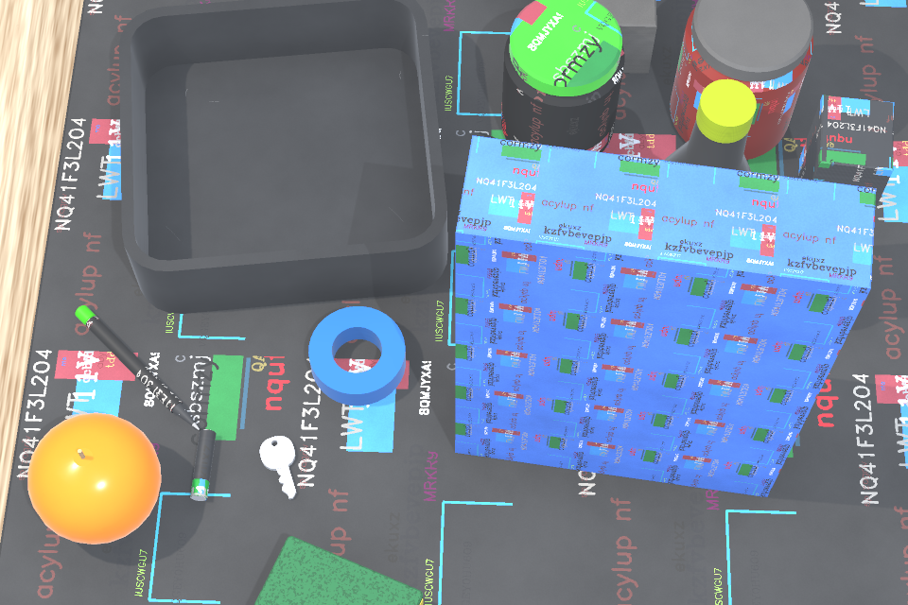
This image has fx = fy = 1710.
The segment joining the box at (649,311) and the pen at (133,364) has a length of 38.5 centimeters.
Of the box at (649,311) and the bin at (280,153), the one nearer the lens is the box.
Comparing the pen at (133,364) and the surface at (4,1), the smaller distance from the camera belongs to the pen at (133,364).
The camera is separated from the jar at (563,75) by 107.2 centimeters.
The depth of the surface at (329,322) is 109.3 centimeters.
